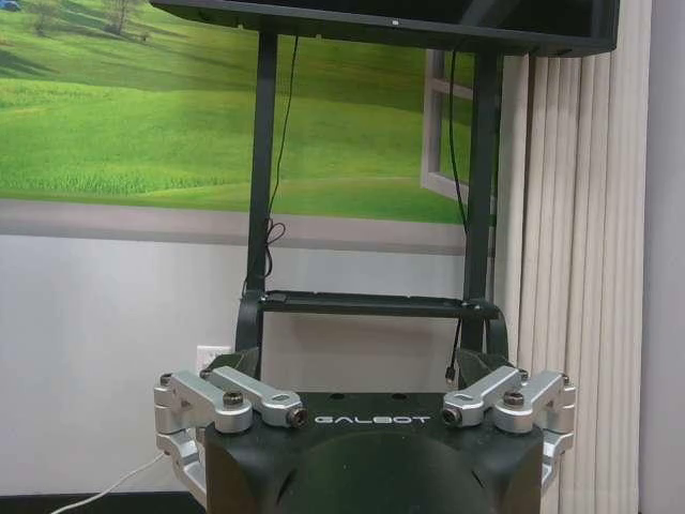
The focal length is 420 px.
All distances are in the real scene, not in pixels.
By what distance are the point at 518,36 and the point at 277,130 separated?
58.5 cm

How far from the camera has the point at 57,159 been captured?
1.01 m

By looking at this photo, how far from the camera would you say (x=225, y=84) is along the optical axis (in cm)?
105.3

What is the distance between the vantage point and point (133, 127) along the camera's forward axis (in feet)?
3.37

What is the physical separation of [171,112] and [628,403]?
1.36 metres

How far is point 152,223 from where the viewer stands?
1041 millimetres

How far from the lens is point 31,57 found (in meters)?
0.99

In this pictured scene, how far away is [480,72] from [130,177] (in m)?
0.89

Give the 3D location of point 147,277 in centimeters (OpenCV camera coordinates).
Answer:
(-47.4, 4.4, 104.4)

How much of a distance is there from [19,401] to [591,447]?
1.42m

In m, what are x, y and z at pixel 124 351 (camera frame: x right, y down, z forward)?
(-0.531, 0.229, 1.043)

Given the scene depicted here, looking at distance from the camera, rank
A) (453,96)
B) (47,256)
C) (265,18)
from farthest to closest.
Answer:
(453,96), (47,256), (265,18)

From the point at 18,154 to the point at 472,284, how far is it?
1.13 metres

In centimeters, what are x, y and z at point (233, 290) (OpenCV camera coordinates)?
(-26.3, 7.7, 107.1)

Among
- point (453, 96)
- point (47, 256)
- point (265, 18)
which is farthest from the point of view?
point (453, 96)

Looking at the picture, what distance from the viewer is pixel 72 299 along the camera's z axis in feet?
3.36

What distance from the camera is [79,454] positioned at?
3.406 ft

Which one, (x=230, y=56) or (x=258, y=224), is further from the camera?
(x=230, y=56)

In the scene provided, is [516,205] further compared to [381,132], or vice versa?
[381,132]

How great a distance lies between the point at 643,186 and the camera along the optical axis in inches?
41.07

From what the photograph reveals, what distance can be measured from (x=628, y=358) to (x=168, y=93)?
4.358 feet

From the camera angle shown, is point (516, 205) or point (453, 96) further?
point (453, 96)

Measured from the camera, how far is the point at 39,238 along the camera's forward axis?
1009 millimetres
